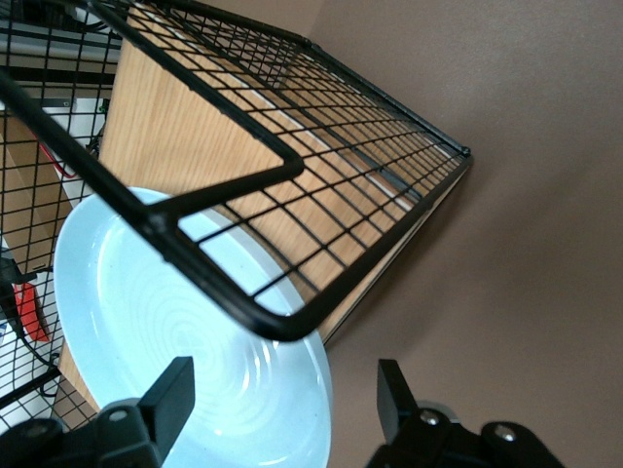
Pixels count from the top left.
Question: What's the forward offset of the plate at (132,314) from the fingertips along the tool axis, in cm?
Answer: Around 6.2 cm to go.

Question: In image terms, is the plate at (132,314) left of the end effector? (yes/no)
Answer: Yes.

